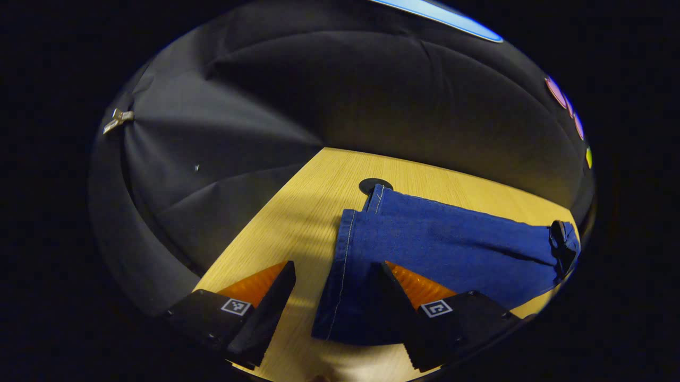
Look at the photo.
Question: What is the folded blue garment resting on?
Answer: On the wooden table

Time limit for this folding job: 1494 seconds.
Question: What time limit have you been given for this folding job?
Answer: The time limit is 1494 seconds.

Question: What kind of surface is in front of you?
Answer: It is a light wood-grain tabletop.

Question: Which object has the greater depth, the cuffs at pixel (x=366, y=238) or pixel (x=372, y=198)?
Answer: pixel (x=372, y=198)

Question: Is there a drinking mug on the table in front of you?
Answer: No, there is no mug on the table.

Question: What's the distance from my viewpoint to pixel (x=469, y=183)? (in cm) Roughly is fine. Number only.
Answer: 30

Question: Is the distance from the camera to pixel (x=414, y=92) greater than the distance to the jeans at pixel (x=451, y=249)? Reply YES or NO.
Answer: YES

